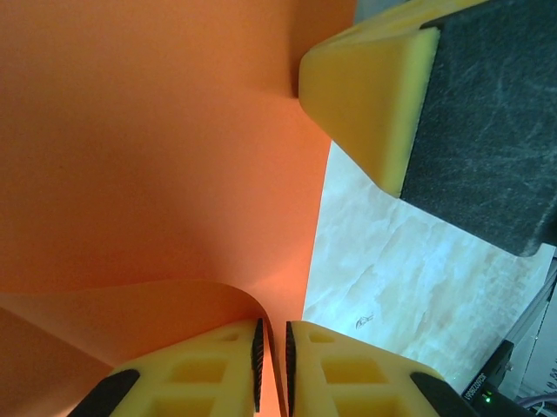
The estimated depth of pixel [132, 395] from the camera is 5.6 cm.
Looking at pixel [301, 317] and pixel [253, 256], what sits nearer the lens is pixel [253, 256].
The distance between the camera and pixel [499, 280] comes out to 31.7 cm.
The depth at pixel [136, 113] is 7.2 cm.
The depth at pixel [150, 292] is 8.6 cm.
The camera sees pixel [345, 56] at a depth of 7.5 cm.
